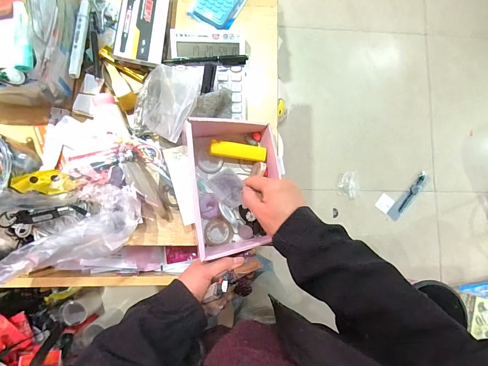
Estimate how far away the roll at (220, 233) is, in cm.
45.0
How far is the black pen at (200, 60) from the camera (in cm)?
47.2
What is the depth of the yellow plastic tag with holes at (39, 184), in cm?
41.4
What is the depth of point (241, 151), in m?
0.45
